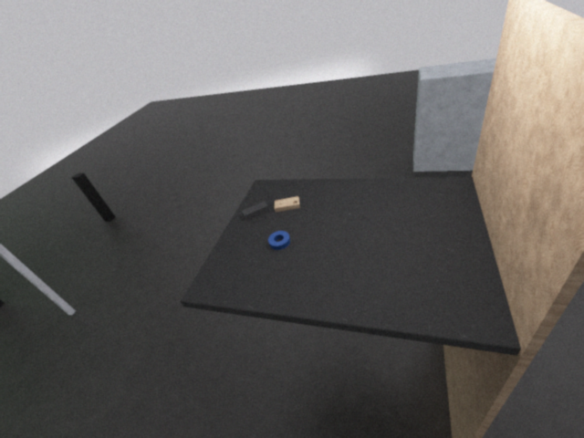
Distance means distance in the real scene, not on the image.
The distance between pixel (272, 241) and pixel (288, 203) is 19.5 cm.
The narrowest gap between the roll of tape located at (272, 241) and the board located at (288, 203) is 12.7 cm.
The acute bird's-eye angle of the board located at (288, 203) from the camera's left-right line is 2 degrees.
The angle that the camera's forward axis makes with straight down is 51 degrees.
